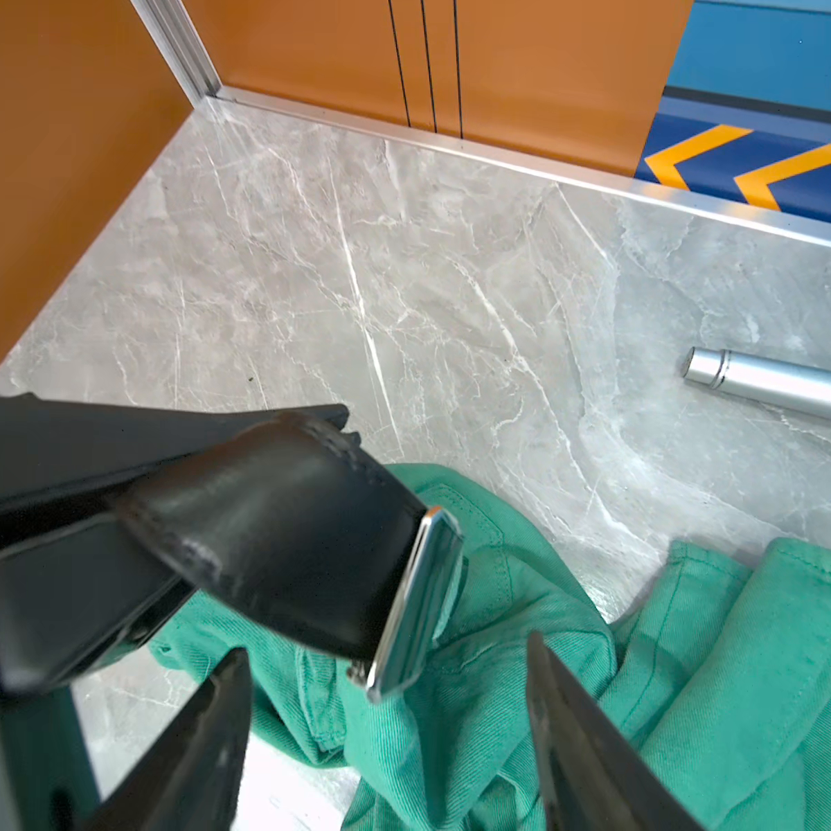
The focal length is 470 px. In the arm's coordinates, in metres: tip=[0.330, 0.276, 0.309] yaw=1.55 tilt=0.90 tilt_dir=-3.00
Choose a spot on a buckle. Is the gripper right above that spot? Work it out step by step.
Buckle: pixel (415, 597)
Where the gripper would land: (392, 671)
Error right in the picture ~ 0.006 m
Error up in the picture ~ 0.013 m
Picture right, in the arm's axes = (cos(yaw), sin(yaw)) = (cos(1.55), sin(1.55)) = (0.021, 1.000)
Picture up, in the arm's axes = (-sin(yaw), cos(yaw)) = (-1.000, 0.021)
Move = error right * picture right + error up * picture up = 0.006 * (0.021, 1.000) + 0.013 * (-1.000, 0.021) = (-0.013, 0.006) m
Target = tip + move = (0.330, 0.276) + (-0.013, 0.006) = (0.317, 0.282) m
Length of the move = sqrt((-0.013)**2 + 0.006**2) = 0.014 m
Lined up (within 0.02 m)? 0.014 < 0.02, so yes
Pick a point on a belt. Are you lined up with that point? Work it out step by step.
Belt: pixel (287, 532)
Where the gripper would land: (392, 671)
Error right in the picture ~ -0.014 m
Error up in the picture ~ 0.023 m
Picture right, in the arm's axes = (cos(yaw), sin(yaw)) = (cos(1.55), sin(1.55)) = (0.021, 1.000)
Picture up, in the arm's axes = (-sin(yaw), cos(yaw)) = (-1.000, 0.021)
Move = error right * picture right + error up * picture up = -0.014 * (0.021, 1.000) + 0.023 * (-1.000, 0.021) = (-0.023, -0.014) m
Target = tip + move = (0.330, 0.276) + (-0.023, -0.014) = (0.307, 0.262) m
Length of the move = sqrt((-0.023)**2 + (-0.014)**2) = 0.027 m
Lined up (within 0.02 m)? 0.027 >= 0.02, so no
